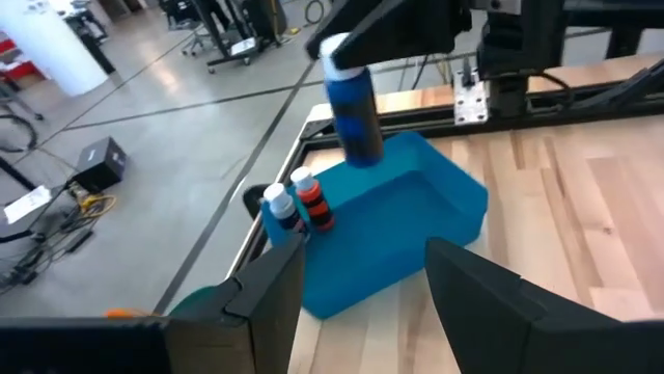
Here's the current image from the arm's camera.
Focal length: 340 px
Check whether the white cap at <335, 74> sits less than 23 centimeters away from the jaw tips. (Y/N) Y.
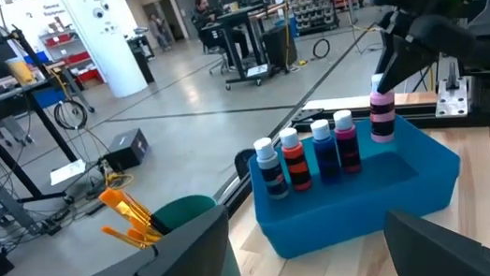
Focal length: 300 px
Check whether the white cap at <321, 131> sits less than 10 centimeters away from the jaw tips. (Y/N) N.
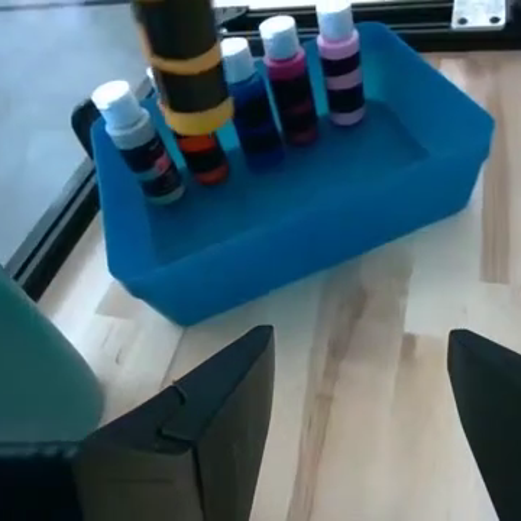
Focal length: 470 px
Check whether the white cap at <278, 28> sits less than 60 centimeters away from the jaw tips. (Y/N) Y.
